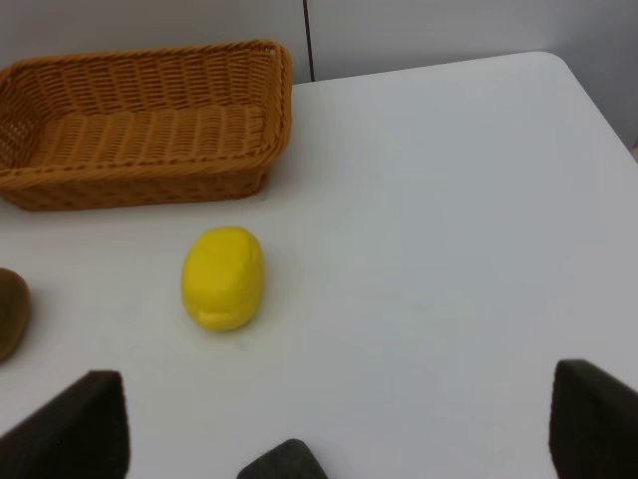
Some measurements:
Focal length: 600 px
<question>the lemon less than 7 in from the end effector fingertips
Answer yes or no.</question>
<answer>no</answer>
